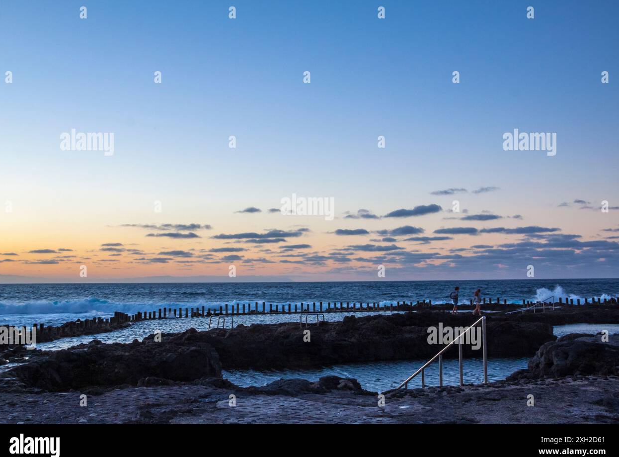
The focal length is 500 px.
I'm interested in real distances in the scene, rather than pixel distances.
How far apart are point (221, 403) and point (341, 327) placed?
16.4 meters

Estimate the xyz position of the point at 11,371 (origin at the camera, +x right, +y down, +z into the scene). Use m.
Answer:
(-8.11, 3.90, 13.44)

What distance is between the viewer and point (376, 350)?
23.4 m

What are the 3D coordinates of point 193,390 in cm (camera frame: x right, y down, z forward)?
(-251, 349, 1064)

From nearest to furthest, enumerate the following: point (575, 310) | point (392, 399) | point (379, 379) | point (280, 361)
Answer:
point (392, 399)
point (379, 379)
point (280, 361)
point (575, 310)

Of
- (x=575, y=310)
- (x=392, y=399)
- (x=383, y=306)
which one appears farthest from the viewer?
(x=383, y=306)

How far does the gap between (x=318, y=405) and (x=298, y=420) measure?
1.53 metres

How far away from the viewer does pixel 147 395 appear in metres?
10.2

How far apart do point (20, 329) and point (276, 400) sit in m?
25.5

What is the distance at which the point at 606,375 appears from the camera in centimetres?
1169

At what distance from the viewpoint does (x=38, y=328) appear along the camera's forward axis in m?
29.8

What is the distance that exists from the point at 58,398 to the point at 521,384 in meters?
9.78

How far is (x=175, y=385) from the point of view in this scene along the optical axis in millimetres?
11296

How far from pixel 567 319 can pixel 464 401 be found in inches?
1346

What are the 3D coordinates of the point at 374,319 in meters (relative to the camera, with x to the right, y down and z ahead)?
(3.61, 5.03, 27.39)

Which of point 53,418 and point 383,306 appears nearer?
point 53,418

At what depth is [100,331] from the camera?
33793 mm

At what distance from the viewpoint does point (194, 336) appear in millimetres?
21526

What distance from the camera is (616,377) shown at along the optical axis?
11392 mm

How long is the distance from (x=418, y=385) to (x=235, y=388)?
7744mm

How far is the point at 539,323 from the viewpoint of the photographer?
1044 inches

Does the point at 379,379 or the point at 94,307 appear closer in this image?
the point at 379,379

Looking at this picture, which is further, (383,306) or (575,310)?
(383,306)
